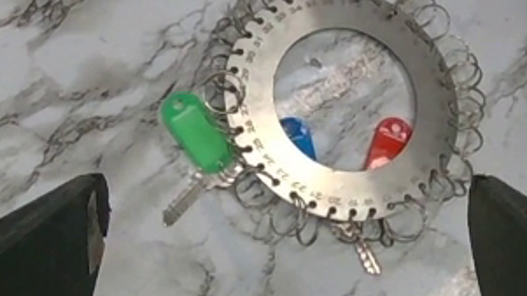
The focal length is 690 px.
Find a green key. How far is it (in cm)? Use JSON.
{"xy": [188, 119], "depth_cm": 36.8}
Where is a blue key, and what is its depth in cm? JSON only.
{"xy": [296, 128], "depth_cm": 38.0}
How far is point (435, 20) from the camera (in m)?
0.427
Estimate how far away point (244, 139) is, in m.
0.365
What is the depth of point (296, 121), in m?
0.381
